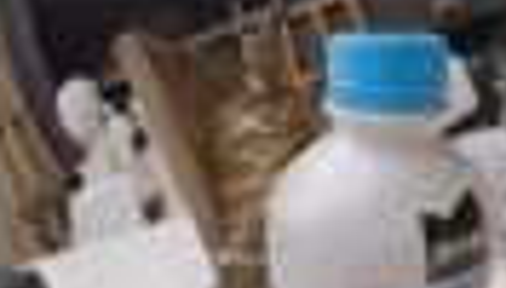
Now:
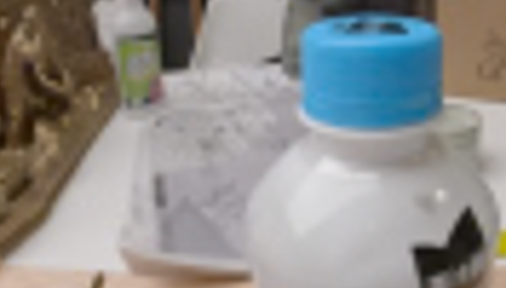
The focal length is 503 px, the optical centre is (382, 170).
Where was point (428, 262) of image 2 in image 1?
moved
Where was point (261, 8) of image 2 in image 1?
hidden
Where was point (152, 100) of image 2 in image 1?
hidden
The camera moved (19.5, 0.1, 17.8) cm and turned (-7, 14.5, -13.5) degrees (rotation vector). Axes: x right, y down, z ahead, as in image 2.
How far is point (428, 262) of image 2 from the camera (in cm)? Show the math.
Match in image 1: it moved, so can't triangulate
Estimated depth ≈ 9.9 cm
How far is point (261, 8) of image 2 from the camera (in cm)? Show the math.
Match in image 1: hidden, so can't triangulate
Estimated depth ≈ 159.7 cm
